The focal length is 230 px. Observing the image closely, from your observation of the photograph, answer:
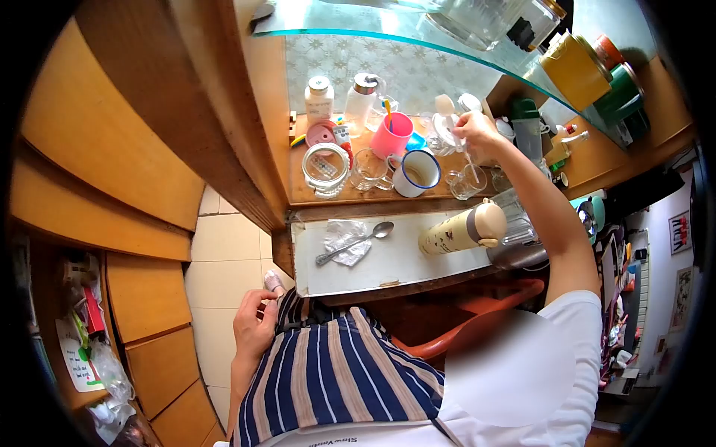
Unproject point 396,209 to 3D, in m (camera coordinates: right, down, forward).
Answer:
(0.086, -0.013, 0.508)

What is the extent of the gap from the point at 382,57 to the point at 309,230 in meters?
0.381

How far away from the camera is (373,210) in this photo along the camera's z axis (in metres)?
0.497

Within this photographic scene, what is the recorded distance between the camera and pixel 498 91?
414 millimetres

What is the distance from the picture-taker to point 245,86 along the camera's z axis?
132 mm

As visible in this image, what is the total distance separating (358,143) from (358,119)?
6.3cm

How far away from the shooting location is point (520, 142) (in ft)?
1.565

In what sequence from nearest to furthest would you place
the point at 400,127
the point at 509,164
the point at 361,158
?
the point at 509,164, the point at 400,127, the point at 361,158

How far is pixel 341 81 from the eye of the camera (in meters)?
0.425

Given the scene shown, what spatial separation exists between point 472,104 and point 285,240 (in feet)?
1.758

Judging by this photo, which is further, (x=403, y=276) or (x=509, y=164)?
(x=403, y=276)

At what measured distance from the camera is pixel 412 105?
1.781 feet

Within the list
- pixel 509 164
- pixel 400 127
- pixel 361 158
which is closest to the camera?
pixel 509 164

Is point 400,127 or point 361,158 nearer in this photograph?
point 400,127

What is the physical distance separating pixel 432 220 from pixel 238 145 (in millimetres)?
450

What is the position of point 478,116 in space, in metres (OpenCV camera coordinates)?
(0.229, -0.188, 0.365)

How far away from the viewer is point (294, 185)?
47.3 cm

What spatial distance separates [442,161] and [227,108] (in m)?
0.526

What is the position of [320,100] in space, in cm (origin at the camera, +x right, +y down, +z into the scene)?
(-7.6, -23.0, 41.5)

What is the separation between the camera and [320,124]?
0.479 meters

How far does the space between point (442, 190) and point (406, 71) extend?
28.8 cm

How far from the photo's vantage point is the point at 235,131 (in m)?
0.143
